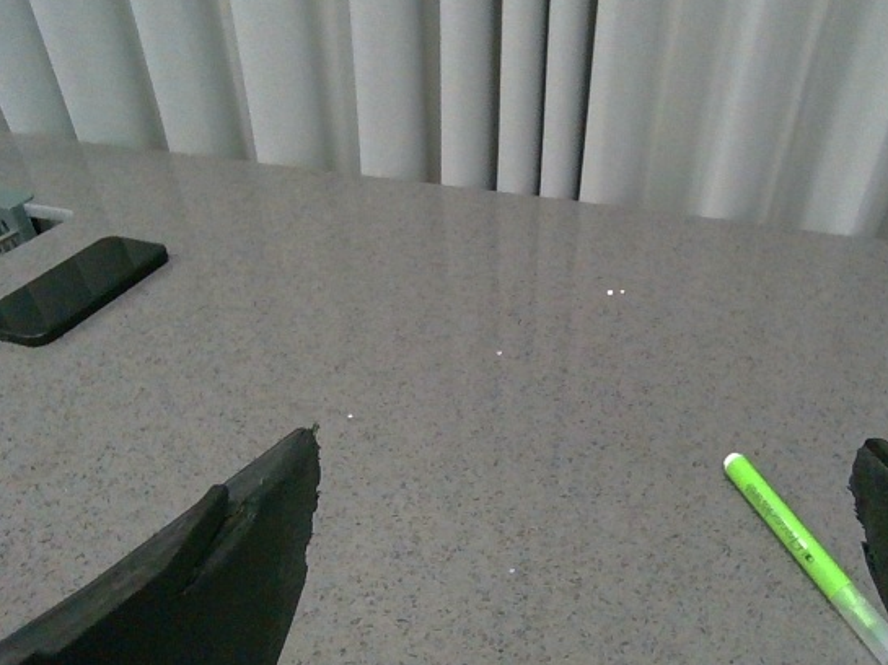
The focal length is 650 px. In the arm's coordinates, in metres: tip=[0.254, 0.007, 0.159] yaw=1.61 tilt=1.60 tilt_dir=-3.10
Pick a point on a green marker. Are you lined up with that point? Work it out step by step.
Green marker: at (822, 569)
Where the gripper would land if it went straight down: below the picture
Error right in the picture: about 0.156 m
Error up in the picture: about 0.154 m
Picture right, in the arm's axes = (cos(yaw), sin(yaw)) = (cos(1.61), sin(1.61)) = (-0.039, 0.999)
Picture up, in the arm's axes = (-sin(yaw), cos(yaw)) = (-0.999, -0.039)
Move = error right * picture right + error up * picture up = 0.156 * (-0.039, 0.999) + 0.154 * (-0.999, -0.039) = (-0.160, 0.150) m
Goal = tip + move = (0.254, 0.007) + (-0.160, 0.150) = (0.094, 0.157) m
Length of the move = sqrt((-0.160)^2 + 0.150^2) = 0.219 m
Lined up (within 0.02 m)? 0.219 >= 0.02, so no
